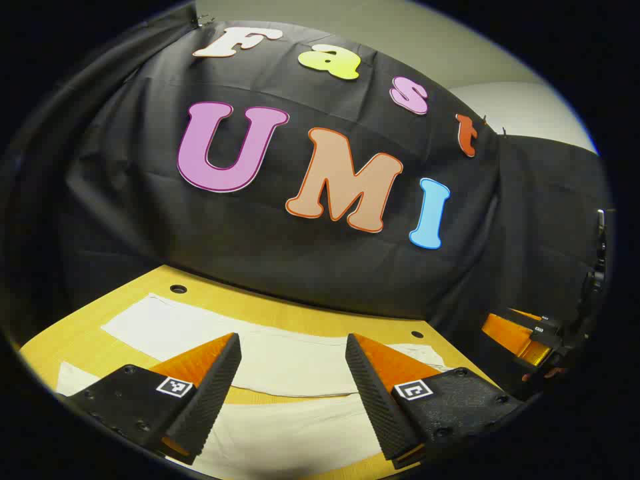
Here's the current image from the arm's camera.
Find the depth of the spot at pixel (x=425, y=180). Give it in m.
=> ~0.593 metres
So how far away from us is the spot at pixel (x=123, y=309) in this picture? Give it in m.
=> ~0.289 metres
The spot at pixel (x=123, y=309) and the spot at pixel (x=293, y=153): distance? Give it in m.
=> ~0.601 metres
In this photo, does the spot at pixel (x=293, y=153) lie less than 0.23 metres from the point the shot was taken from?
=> nope
